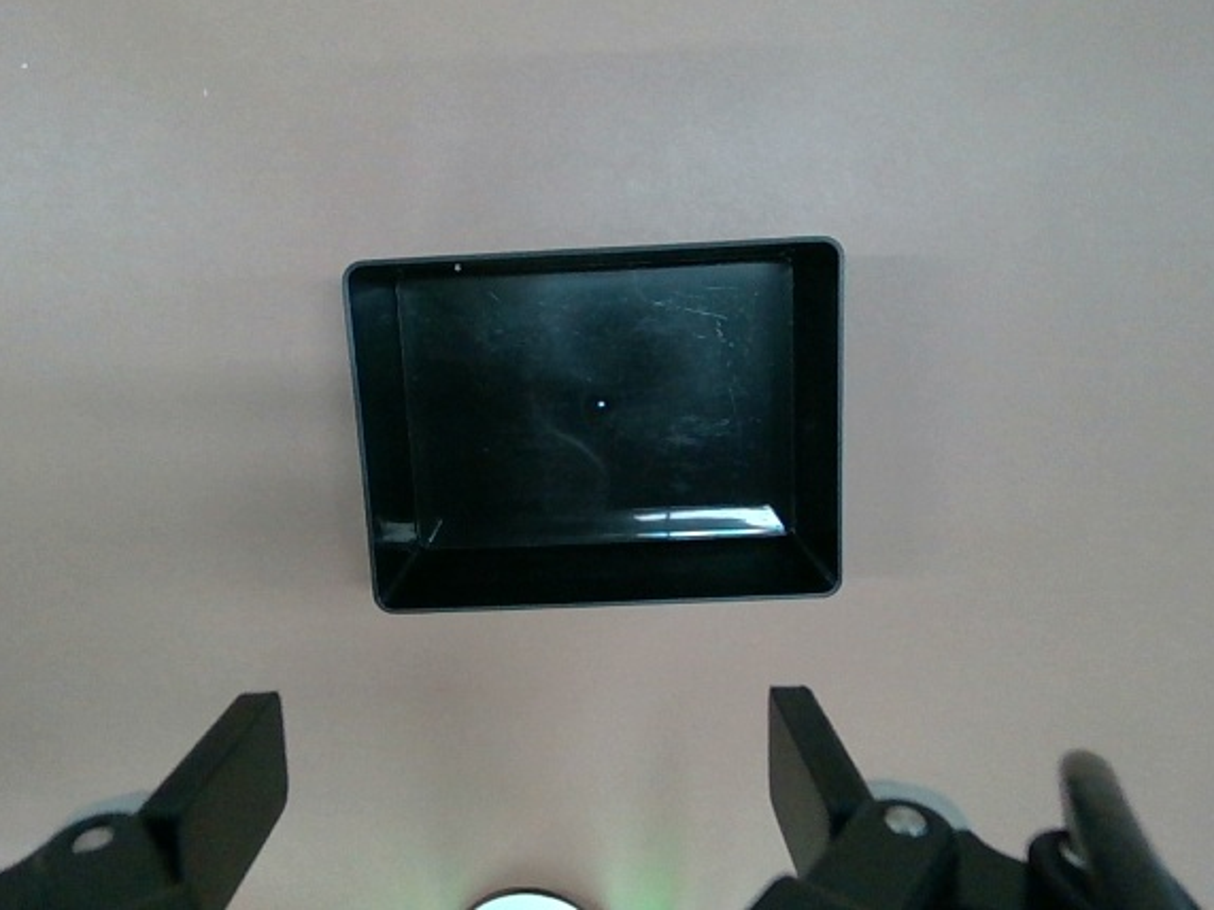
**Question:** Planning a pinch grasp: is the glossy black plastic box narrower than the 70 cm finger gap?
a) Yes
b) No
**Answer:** a

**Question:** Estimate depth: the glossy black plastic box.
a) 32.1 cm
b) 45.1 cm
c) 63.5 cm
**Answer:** c

